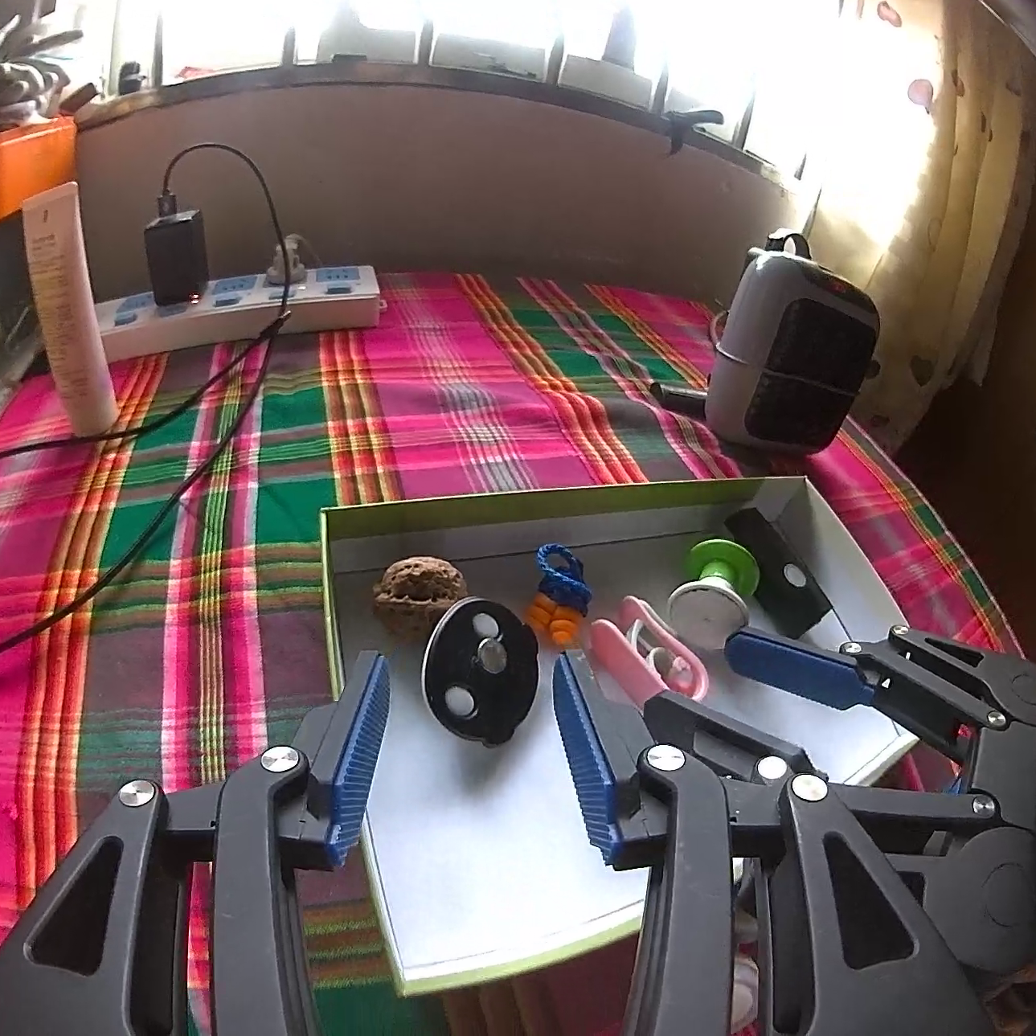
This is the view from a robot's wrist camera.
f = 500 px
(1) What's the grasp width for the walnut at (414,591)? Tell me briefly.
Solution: 2.9 cm or so.
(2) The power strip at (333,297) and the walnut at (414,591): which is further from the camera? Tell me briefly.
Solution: The farther one is the power strip.
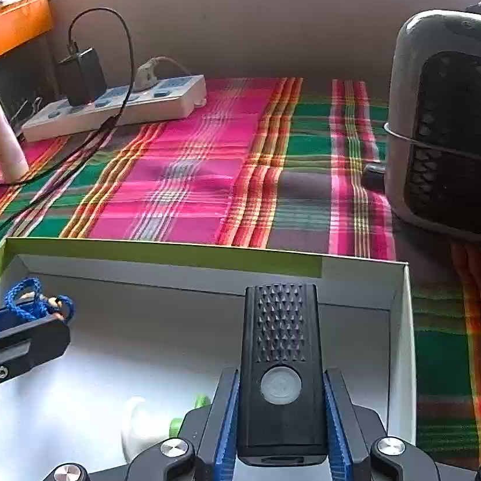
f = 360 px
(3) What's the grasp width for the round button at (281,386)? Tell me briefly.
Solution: 1.3 cm or so.
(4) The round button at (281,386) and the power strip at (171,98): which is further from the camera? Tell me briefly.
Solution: The farther one is the power strip.
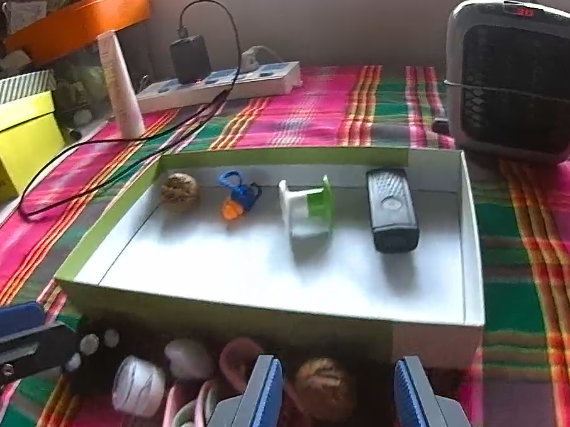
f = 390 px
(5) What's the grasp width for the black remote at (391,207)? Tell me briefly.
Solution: 2.6 cm or so.
